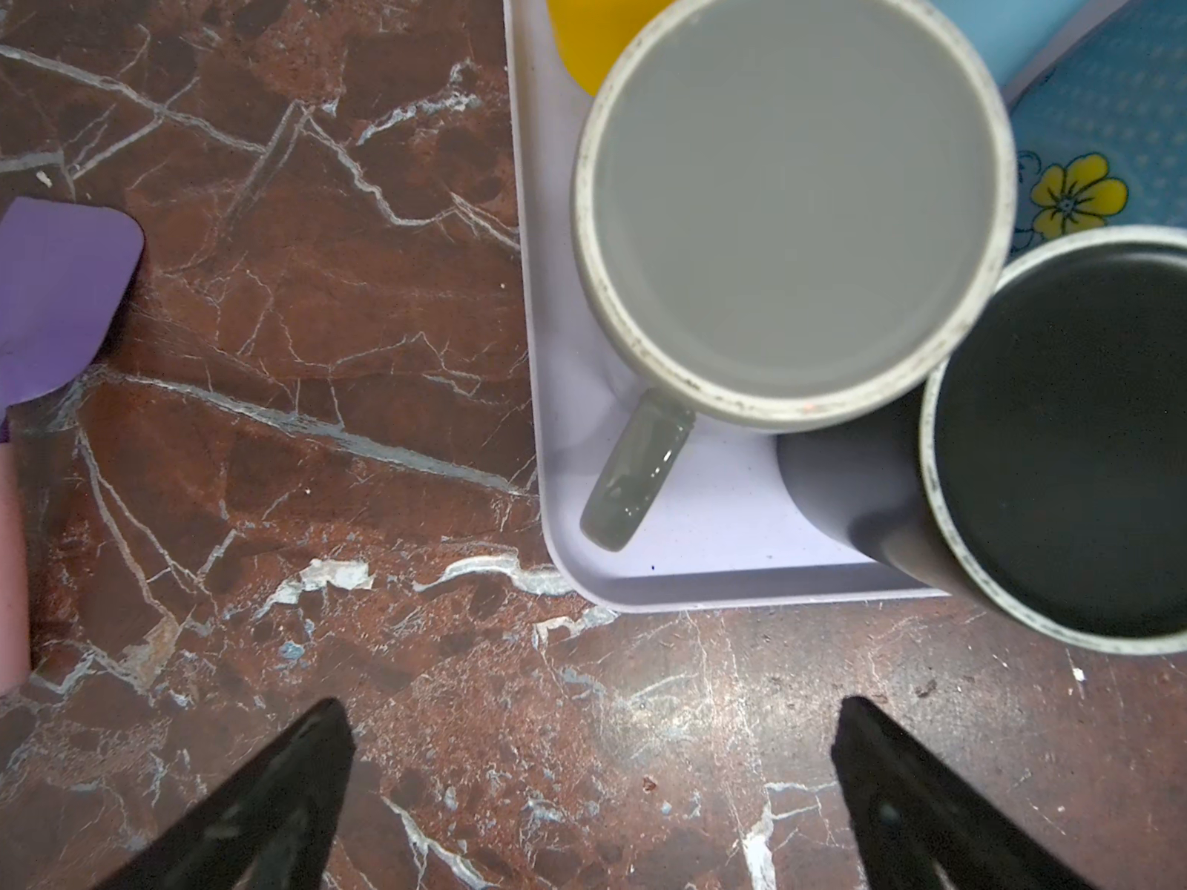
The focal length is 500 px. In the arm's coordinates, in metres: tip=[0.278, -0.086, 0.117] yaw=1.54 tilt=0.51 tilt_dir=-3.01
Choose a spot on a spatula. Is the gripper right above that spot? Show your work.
Spatula: pixel (37, 308)
Spot straight below the gripper: (610, 587)
Gap right in the picture ≈ -0.238 m
Gap up in the picture ≈ 0.107 m
Picture right, in the arm's axes = (cos(yaw), sin(yaw)) = (cos(1.54), sin(1.54)) = (0.031, 1.000)
Picture up, in the arm's axes = (-sin(yaw), cos(yaw)) = (-1.000, 0.031)
Move = gap right × picture right + gap up × picture up = -0.238 × (0.031, 1.000) + 0.107 × (-1.000, 0.031) = (-0.114, -0.235) m
Goal = tip + move = (0.278, -0.086) + (-0.114, -0.235) = (0.164, -0.321) m
Distance to move = √((-0.114)² + (-0.235)²) = 0.261 m
Lined up (within 0.02 m)? 0.261 ≥ 0.02, so no
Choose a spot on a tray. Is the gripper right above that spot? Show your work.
Tray: pixel (692, 569)
Spot straight below the gripper: (610, 587)
Gap right in the picture ≈ 0.033 m
Gap up in the picture ≈ 0.007 m
Picture right, in the arm's axes = (cos(yaw), sin(yaw)) = (cos(1.54), sin(1.54)) = (0.031, 1.000)
Picture up, in the arm's axes = (-sin(yaw), cos(yaw)) = (-1.000, 0.031)
Move = gap right × picture right + gap up × picture up = 0.033 × (0.031, 1.000) + 0.007 × (-1.000, 0.031) = (-0.006, 0.033) m
Goal = tip + move = (0.278, -0.086) + (-0.006, 0.033) = (0.272, -0.053) m
Distance to move = √((-0.006)² + 0.033²) = 0.034 m
Lined up (within 0.02 m)? 0.034 ≥ 0.02, so no
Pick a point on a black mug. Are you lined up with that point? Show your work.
Black mug: pixel (1116, 440)
Spot straight below the gripper: (610, 587)
Gap right in the picture ≈ 0.105 m
Gap up in the picture ≈ 0.051 m
Picture right, in the arm's axes = (cos(yaw), sin(yaw)) = (cos(1.54), sin(1.54)) = (0.031, 1.000)
Picture up, in the arm's axes = (-sin(yaw), cos(yaw)) = (-1.000, 0.031)
Move = gap right × picture right + gap up × picture up = 0.105 × (0.031, 1.000) + 0.051 × (-1.000, 0.031) = (-0.048, 0.107) m
Goal = tip + move = (0.278, -0.086) + (-0.048, 0.107) = (0.230, 0.021) m
Distance to move = √((-0.048)² + 0.107²) = 0.117 m
Lined up (within 0.02 m)? 0.117 ≥ 0.02, so no
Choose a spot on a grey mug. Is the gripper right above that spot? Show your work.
Grey mug: pixel (792, 208)
Spot straight below the gripper: (610, 587)
Gap right in the picture ≈ 0.036 m
Gap up in the picture ≈ 0.089 m
Picture right, in the arm's axes = (cos(yaw), sin(yaw)) = (cos(1.54), sin(1.54)) = (0.031, 1.000)
Picture up, in the arm's axes = (-sin(yaw), cos(yaw)) = (-1.000, 0.031)
Move = gap right × picture right + gap up × picture up = 0.036 × (0.031, 1.000) + 0.089 × (-1.000, 0.031) = (-0.088, 0.039) m
Goal = tip + move = (0.278, -0.086) + (-0.088, 0.039) = (0.190, -0.047) m
Distance to move = √((-0.088)² + 0.039²) = 0.096 m
Lined up (within 0.02 m)? 0.096 ≥ 0.02, so no
